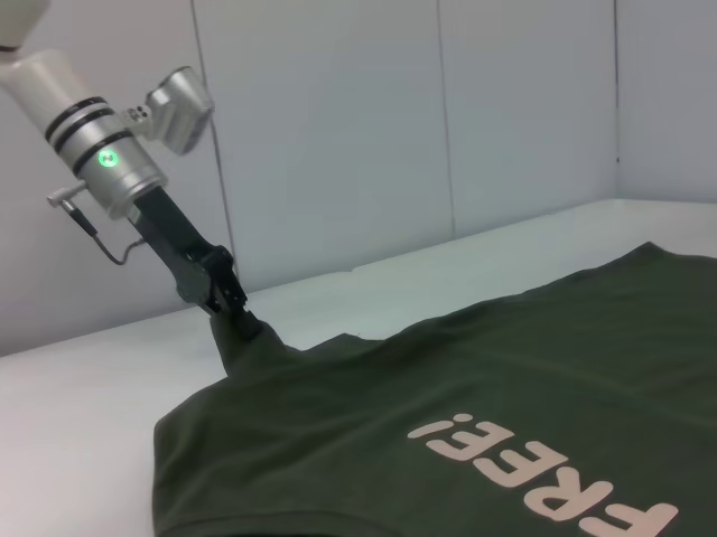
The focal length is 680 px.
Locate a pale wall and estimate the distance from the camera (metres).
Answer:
(448, 134), 1.098 metres

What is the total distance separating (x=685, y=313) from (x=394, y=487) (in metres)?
0.380

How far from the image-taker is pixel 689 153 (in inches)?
45.82

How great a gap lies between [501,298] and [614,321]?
0.135 m

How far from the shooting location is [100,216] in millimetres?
848

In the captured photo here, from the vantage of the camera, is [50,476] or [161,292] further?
[161,292]

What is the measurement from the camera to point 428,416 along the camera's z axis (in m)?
0.492

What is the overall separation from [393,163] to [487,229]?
0.227 metres

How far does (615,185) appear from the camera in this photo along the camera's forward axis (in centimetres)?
130.8

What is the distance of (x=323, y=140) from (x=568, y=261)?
38.4 cm

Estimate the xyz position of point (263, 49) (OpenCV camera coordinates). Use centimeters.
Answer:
(-13.7, -29.9, 92.1)

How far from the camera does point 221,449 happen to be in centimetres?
46.8

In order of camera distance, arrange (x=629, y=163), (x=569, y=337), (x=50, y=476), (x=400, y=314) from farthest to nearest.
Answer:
(x=629, y=163) > (x=400, y=314) > (x=569, y=337) > (x=50, y=476)

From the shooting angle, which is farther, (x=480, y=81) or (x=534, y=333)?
(x=480, y=81)

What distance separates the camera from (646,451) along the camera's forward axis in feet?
1.368

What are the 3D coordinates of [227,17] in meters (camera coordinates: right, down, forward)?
(-0.178, -0.330, 0.890)

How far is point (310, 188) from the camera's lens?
989 mm

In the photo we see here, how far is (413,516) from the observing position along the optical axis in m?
0.376
